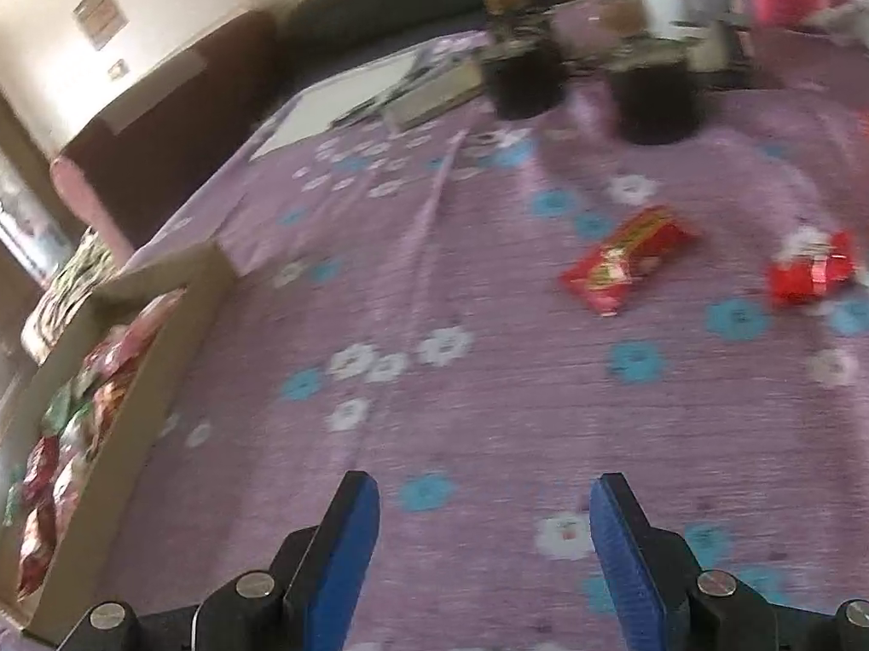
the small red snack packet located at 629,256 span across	25 mm
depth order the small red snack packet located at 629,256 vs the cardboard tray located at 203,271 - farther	The cardboard tray
